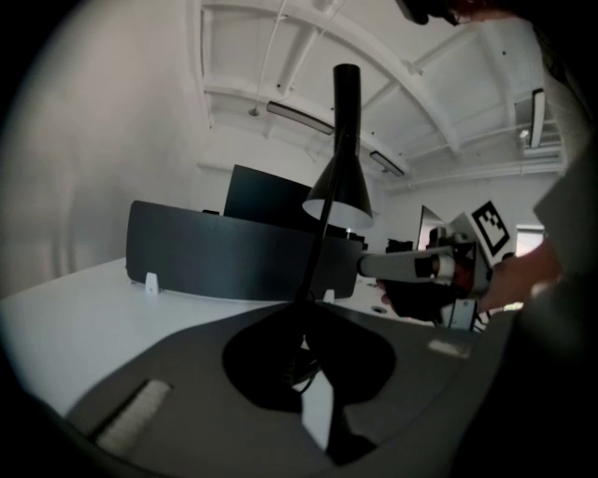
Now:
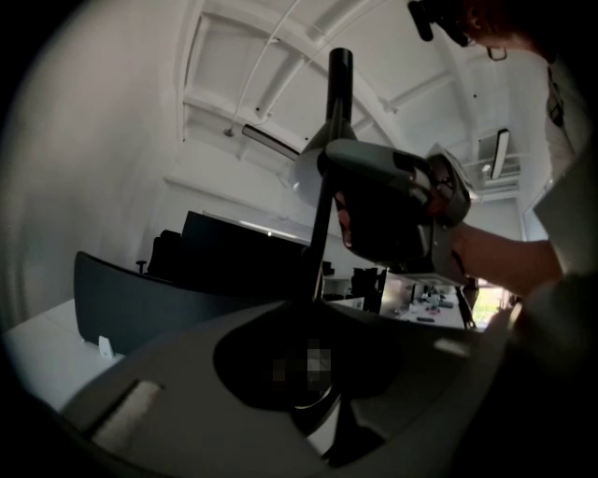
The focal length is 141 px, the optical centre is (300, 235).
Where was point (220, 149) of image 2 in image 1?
[247, 130]
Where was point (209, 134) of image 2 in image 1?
[235, 117]
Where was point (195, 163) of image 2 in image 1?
[225, 147]
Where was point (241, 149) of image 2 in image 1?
[267, 128]
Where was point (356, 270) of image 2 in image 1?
[391, 241]
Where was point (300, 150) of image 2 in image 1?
[327, 121]
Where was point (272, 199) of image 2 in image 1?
[303, 174]
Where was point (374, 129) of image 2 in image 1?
[401, 93]
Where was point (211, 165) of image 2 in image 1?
[240, 147]
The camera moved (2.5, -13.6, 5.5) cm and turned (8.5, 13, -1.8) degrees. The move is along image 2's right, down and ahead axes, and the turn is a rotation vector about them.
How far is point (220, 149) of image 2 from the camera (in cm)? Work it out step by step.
Same point in image 1: (247, 130)
Lens distortion: too large to triangulate
Depth ≈ 286.1 cm
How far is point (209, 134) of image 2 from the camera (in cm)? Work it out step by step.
Same point in image 1: (235, 117)
Lens distortion: too large to triangulate
Depth ≈ 241.3 cm
